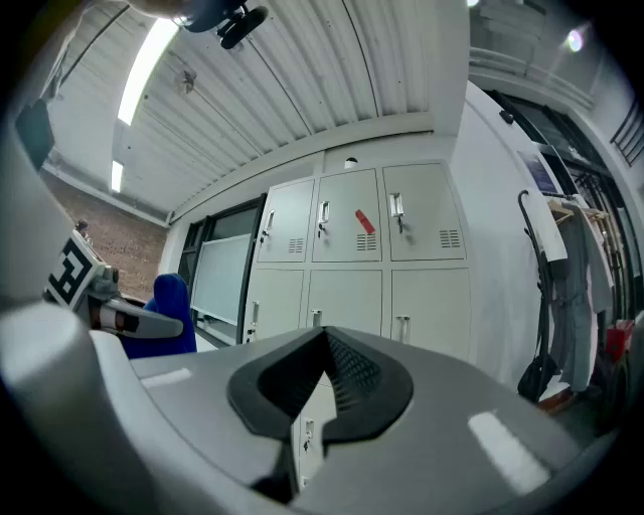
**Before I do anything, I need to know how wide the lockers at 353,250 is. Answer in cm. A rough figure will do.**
24 centimeters.

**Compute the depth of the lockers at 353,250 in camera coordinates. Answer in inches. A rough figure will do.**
21 inches.

